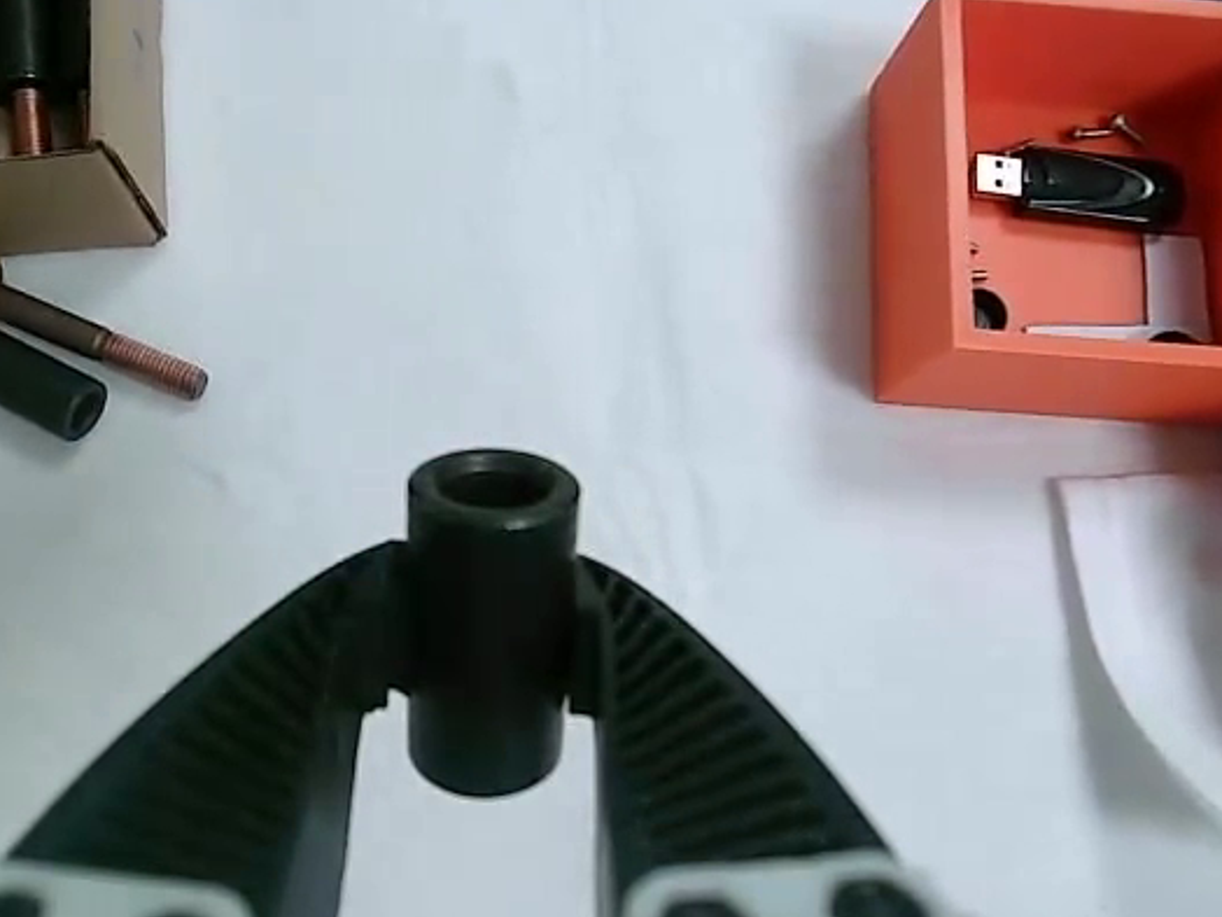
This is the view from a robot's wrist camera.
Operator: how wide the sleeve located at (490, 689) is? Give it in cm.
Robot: About 2.1 centimeters.
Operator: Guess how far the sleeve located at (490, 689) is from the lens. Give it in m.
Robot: About 0.132 meters.
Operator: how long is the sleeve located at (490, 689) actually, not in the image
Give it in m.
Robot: About 0.046 meters.
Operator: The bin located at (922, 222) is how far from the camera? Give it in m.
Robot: About 0.275 meters.
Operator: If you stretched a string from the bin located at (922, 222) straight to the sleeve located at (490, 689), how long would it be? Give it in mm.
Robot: About 199 millimeters.
